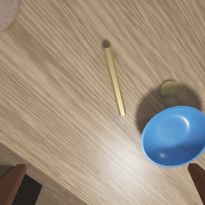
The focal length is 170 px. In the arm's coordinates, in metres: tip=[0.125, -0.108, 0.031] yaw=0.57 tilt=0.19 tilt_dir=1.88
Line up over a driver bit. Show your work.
Driver bit: at (114, 80)
Spot straight below the gripper: (102, 97)
Offset right in the picture ≈ 0.014 m
Offset up in the picture ≈ 0.023 m
Picture right, in the arm's axes = (cos(yaw), sin(yaw)) = (cos(0.57), sin(0.57)) = (0.842, 0.540)
Picture up, in the arm's axes = (-sin(yaw), cos(yaw)) = (-0.540, 0.842)
Move = offset right × picture right + offset up × picture up = 0.014 × (0.842, 0.540) + 0.023 × (-0.540, 0.842) = (-0.001, 0.027) m
Target = tip + move = (0.125, -0.108) + (-0.001, 0.027) = (0.124, -0.081) m
Length of the move = √((-0.001)² + 0.027²) = 0.027 m
Lined up to begin with (within 0.02 m)? 0.027 ≥ 0.02, so no
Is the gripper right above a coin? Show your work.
Coin: at (168, 88)
Spot straight below the gripper: (102, 97)
Offset right in the picture ≈ 0.079 m
Offset up in the picture ≈ 0.011 m
Picture right, in the arm's axes = (cos(yaw), sin(yaw)) = (cos(0.57), sin(0.57)) = (0.842, 0.540)
Picture up, in the arm's axes = (-sin(yaw), cos(yaw)) = (-0.540, 0.842)
Move = offset right × picture right + offset up × picture up = 0.079 × (0.842, 0.540) + 0.011 × (-0.540, 0.842) = (0.061, 0.052) m
Target = tip + move = (0.125, -0.108) + (0.061, 0.052) = (0.186, -0.056) m
Length of the move = √(0.061² + 0.052²) = 0.080 m
Lined up (within 0.02 m)? 0.080 ≥ 0.02, so no
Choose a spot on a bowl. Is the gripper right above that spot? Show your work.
Bowl: at (175, 136)
Spot straight below the gripper: (102, 97)
Offset right in the picture ≈ 0.097 m
Offset up in the picture ≈ -0.054 m
Picture right, in the arm's axes = (cos(yaw), sin(yaw)) = (cos(0.57), sin(0.57)) = (0.842, 0.540)
Picture up, in the arm's axes = (-sin(yaw), cos(yaw)) = (-0.540, 0.842)
Move = offset right × picture right + offset up × picture up = 0.097 × (0.842, 0.540) + (-0.054) × (-0.540, 0.842) = (0.111, 0.007) m
Target = tip + move = (0.125, -0.108) + (0.111, 0.007) = (0.236, -0.101) m
Length of the move = √(0.111² + 0.007²) = 0.111 m
Lined up (within 0.02 m)? 0.111 ≥ 0.02, so no
